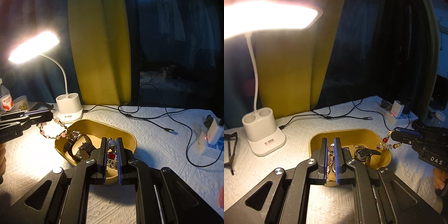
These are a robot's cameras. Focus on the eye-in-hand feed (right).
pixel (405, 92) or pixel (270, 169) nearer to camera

pixel (270, 169)

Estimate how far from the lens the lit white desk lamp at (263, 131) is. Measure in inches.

8.6

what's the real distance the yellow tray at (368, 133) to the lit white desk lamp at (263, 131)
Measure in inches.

10.6

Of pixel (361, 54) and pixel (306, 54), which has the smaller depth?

pixel (306, 54)

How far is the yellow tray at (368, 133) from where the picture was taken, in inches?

10.3

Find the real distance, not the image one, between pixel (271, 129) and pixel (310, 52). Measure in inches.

9.0

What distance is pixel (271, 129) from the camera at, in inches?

9.5

